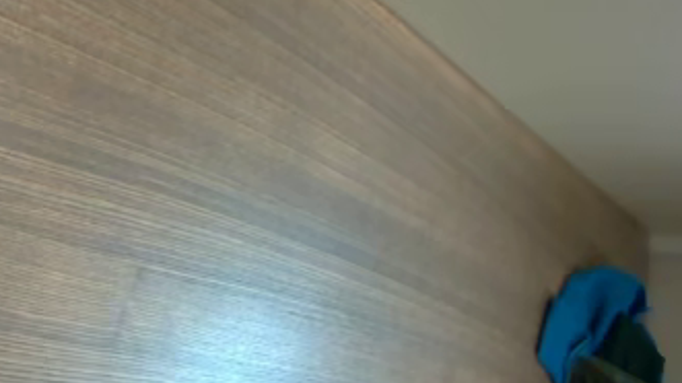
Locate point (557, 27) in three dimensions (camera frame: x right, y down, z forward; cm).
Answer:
(17.9, -13.9, 58.5)

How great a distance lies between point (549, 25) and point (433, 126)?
137 mm

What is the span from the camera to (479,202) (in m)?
0.72

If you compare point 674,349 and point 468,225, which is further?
point 674,349

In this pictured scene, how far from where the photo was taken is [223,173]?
1.465ft

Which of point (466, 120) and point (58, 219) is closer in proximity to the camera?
point (58, 219)

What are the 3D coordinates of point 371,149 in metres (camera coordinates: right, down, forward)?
(0.024, -0.037, 0.579)

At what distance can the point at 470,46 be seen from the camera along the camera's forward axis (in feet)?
2.12

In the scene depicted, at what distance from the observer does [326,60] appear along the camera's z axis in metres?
0.54

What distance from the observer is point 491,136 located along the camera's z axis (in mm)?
746

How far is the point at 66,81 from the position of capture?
0.36 m

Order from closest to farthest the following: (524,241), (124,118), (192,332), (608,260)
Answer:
(124,118)
(192,332)
(524,241)
(608,260)

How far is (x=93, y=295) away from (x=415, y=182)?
13.37 inches

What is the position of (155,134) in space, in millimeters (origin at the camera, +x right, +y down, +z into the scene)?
(-115, -35, 403)

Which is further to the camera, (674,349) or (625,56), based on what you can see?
(674,349)

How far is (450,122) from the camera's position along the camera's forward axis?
682 mm

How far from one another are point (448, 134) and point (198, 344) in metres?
0.35

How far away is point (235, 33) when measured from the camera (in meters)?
0.46

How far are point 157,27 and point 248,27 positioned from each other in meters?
0.08

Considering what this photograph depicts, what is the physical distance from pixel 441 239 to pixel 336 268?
0.16m

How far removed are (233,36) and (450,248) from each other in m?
0.32

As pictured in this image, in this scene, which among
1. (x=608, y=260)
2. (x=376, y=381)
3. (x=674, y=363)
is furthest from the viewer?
(x=674, y=363)

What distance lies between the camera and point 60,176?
0.35 meters
